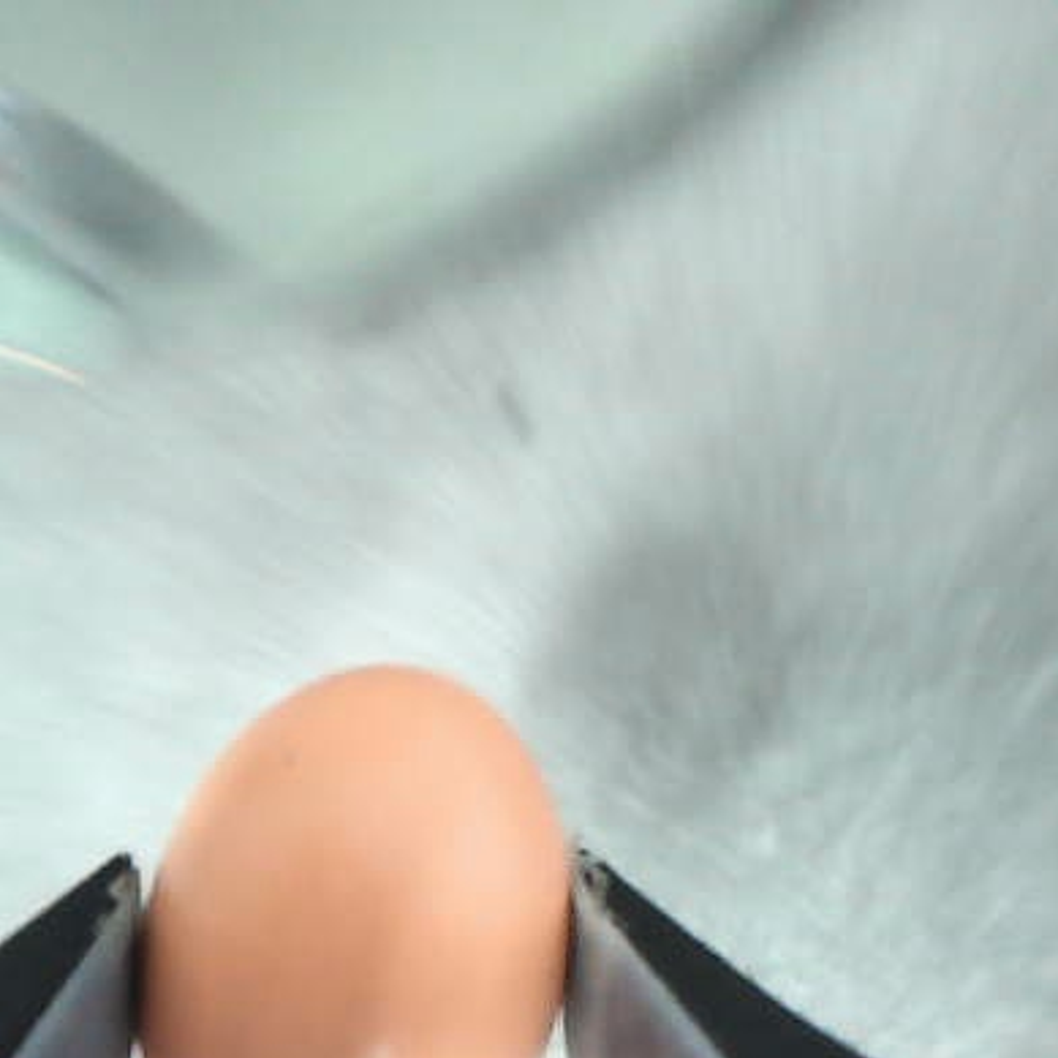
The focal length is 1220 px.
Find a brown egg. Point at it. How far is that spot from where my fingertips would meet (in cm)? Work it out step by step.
Where the fingertips would meet: at (366, 885), depth ≈ 13.4 cm
Brown egg: at (354, 958), depth ≈ 10.4 cm
Forward = object depth − fingertip depth = 10.4 − 13.4 = -3.0 cm
Right of the fingertips ≈ -0.1 cm
Down from the fingertips ≈ 0.0 cm
Total distance = √(forward² + right² + down²) = √((-3.0)² + (-0.1)² + 0.0²) = 3.0 cm
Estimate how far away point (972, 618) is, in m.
0.187
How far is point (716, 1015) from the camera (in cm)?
9.7
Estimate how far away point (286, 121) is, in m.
0.192
